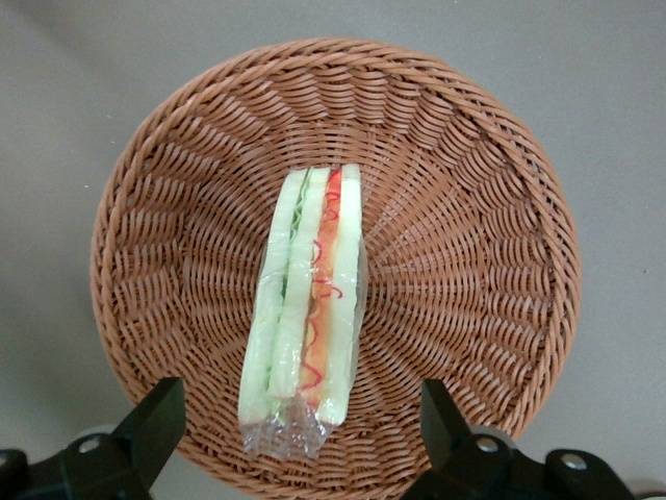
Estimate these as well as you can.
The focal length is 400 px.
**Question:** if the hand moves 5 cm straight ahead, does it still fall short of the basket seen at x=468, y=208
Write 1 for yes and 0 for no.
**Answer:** 1

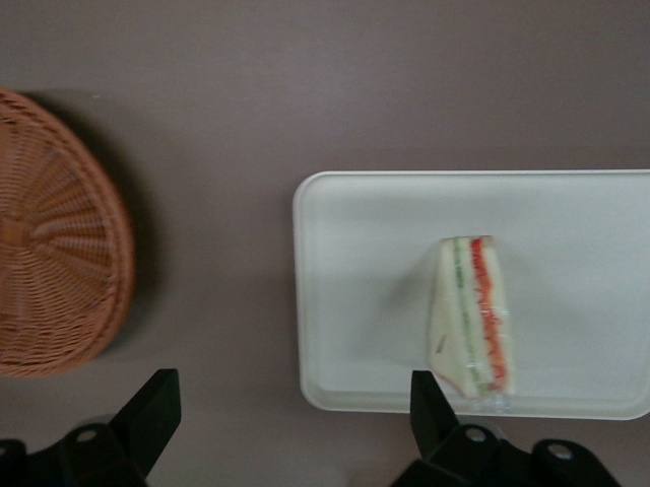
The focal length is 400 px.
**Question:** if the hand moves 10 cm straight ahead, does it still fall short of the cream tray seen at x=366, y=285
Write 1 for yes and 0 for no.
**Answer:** 1

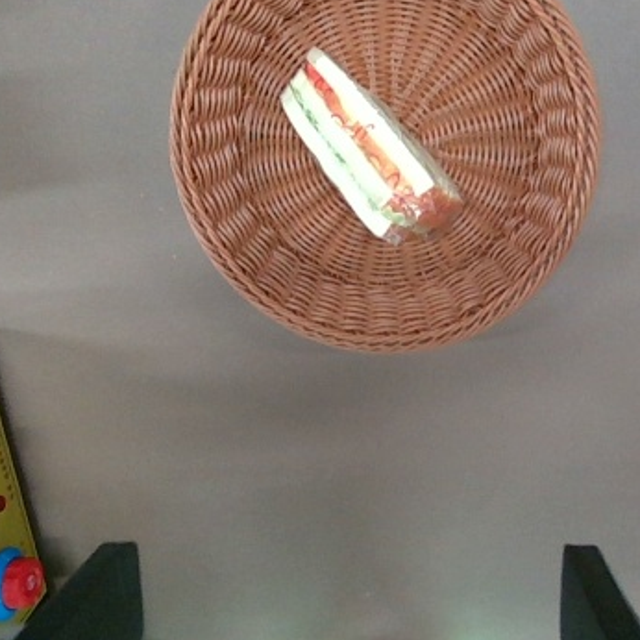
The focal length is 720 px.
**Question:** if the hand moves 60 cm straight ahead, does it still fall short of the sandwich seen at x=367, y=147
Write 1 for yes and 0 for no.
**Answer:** 0

